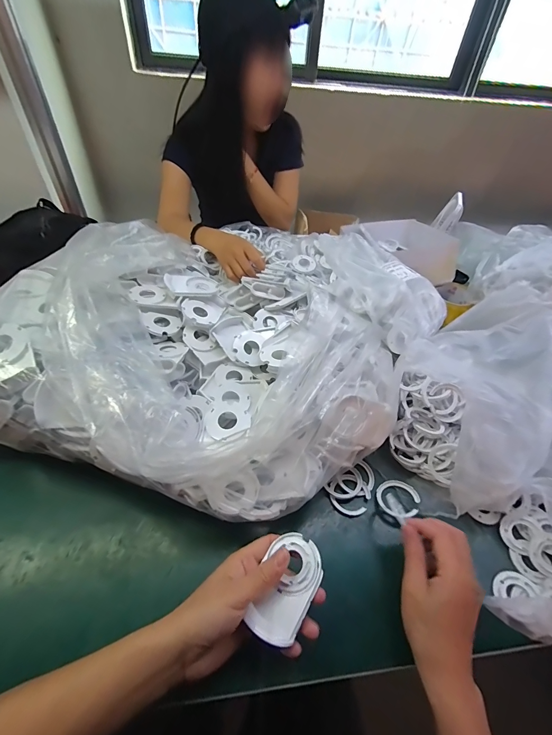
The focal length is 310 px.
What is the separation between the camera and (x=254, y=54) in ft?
2.203

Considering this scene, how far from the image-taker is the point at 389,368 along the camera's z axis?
426 mm

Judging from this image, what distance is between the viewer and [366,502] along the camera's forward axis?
0.399m

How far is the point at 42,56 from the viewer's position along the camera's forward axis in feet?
3.188

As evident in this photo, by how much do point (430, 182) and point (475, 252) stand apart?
123.3cm

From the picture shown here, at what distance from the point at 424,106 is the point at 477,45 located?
23.6cm

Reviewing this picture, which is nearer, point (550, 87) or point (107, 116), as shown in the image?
point (107, 116)

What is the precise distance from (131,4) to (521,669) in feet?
7.896

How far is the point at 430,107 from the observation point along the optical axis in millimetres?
1415

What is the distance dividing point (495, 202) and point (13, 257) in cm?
217.0

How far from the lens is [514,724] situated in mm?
870

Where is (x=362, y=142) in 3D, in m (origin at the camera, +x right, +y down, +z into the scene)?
(0.410, -1.068, 1.492)

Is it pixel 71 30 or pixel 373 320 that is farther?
pixel 71 30

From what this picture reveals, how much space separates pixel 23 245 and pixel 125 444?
60.3 cm

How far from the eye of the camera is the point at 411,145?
1.535m

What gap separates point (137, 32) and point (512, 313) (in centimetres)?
151.7

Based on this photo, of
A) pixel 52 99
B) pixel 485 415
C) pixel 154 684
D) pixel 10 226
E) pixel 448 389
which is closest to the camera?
pixel 154 684

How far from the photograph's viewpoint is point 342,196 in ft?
5.456

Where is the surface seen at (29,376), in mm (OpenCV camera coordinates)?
(-261, 10, 333)

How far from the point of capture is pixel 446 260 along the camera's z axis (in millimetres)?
647

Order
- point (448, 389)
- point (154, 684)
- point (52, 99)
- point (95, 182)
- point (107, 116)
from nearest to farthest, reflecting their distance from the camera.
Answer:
point (154, 684) < point (448, 389) < point (52, 99) < point (107, 116) < point (95, 182)

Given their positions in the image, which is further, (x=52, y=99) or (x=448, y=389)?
(x=52, y=99)

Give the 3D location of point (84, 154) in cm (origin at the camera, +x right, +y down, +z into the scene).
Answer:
(-78.3, -87.4, 128.8)
